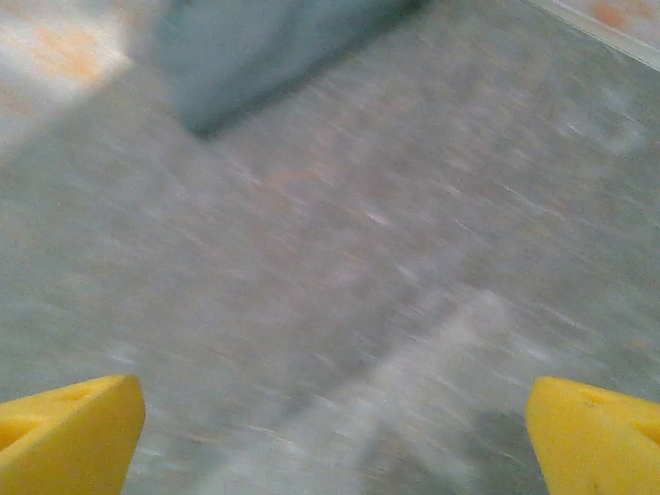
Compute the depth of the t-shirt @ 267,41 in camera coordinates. 30.3 cm from the camera.
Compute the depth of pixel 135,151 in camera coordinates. 34.6 cm from the camera.
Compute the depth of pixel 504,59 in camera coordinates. 25.4 cm from the camera.
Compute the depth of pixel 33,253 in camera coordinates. 33.6 cm from the camera.
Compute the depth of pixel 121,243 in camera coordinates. 30.4 cm from the camera.
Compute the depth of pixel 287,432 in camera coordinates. 20.3 cm from the camera.
